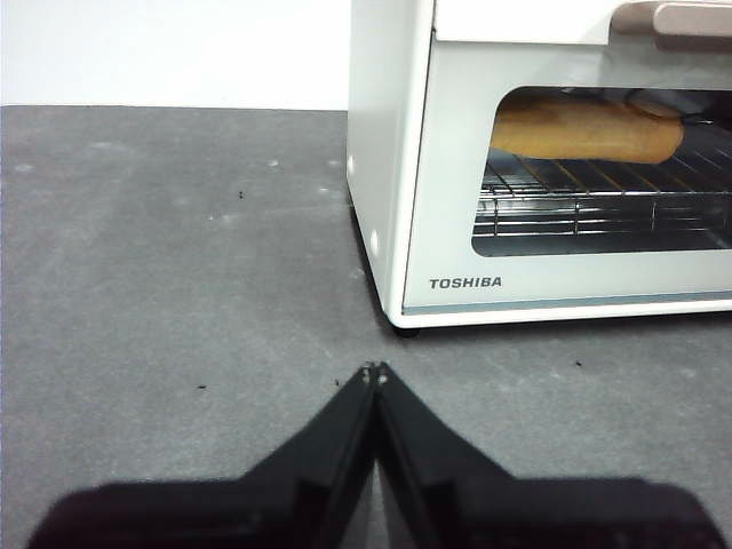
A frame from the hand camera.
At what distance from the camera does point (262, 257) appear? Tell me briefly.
From the lens, point (262, 257) is about 0.383 m away.

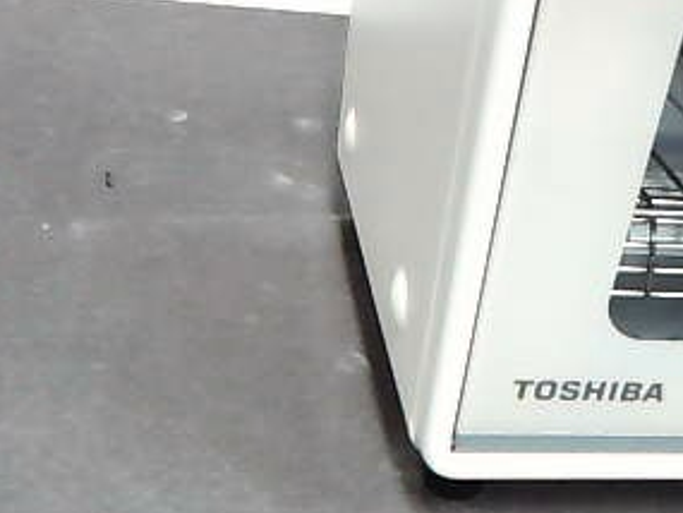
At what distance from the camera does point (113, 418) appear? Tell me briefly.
From the lens, point (113, 418) is about 0.328 m away.

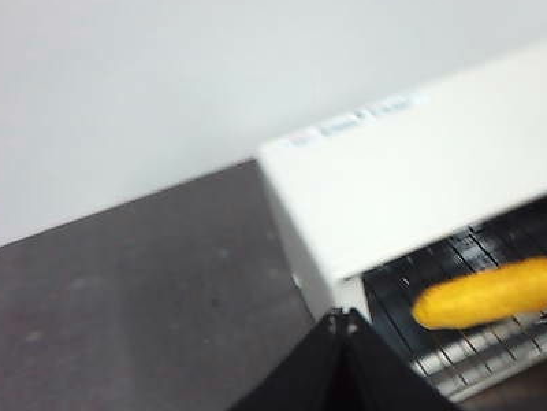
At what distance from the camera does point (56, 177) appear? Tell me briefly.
From the lens, point (56, 177) is about 0.892 m away.

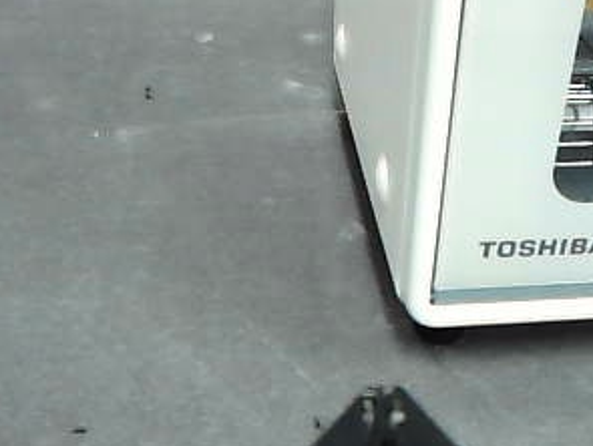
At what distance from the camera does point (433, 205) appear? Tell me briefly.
From the lens, point (433, 205) is about 0.266 m away.

